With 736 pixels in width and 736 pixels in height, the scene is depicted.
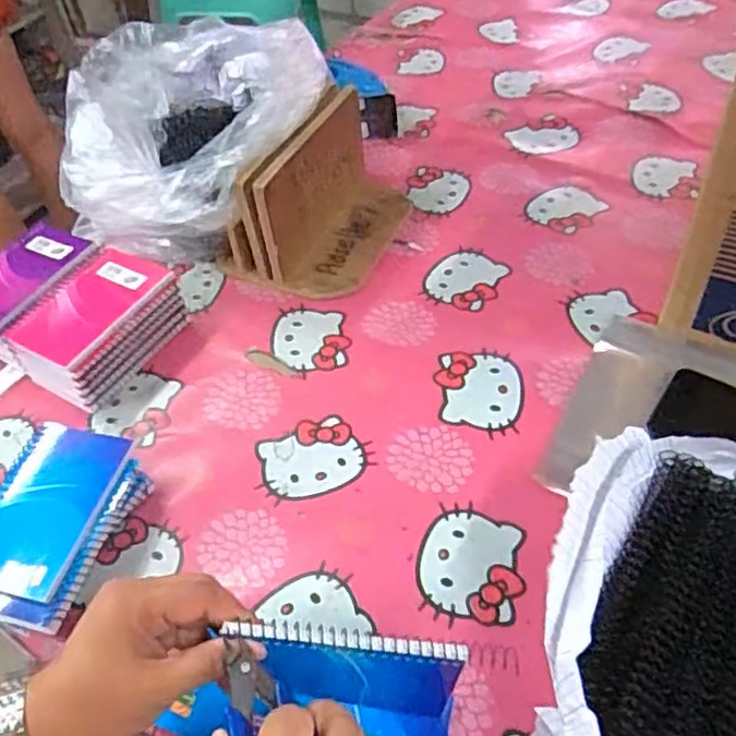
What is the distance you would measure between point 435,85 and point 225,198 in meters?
0.442

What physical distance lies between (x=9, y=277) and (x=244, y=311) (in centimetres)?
22.2

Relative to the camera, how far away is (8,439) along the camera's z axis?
0.599 metres

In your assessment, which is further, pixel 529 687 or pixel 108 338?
pixel 108 338

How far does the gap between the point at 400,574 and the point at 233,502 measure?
0.473 feet

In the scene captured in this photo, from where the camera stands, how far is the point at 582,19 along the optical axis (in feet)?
3.319

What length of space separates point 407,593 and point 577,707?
16.0 cm

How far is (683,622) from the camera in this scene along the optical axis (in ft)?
1.238

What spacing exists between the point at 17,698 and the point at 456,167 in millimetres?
669

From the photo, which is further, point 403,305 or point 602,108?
point 602,108

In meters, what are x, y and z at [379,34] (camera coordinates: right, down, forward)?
(0.018, -0.494, 1.025)

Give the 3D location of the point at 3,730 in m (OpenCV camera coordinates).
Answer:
(-0.180, 0.179, 0.344)

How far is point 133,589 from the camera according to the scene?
0.367 metres

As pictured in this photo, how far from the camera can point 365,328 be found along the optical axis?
0.653 meters

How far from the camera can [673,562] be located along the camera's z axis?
1.309 feet

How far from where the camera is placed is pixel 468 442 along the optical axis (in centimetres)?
56.6

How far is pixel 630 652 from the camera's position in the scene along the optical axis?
371mm

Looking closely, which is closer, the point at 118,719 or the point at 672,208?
the point at 118,719

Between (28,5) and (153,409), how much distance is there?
1.763m

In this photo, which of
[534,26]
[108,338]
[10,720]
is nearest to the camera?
[10,720]

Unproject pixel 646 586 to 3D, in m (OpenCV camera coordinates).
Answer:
(0.156, 0.122, 0.392)

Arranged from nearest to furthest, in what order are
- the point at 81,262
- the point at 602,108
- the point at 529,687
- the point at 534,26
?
1. the point at 529,687
2. the point at 81,262
3. the point at 602,108
4. the point at 534,26

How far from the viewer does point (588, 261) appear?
683 mm
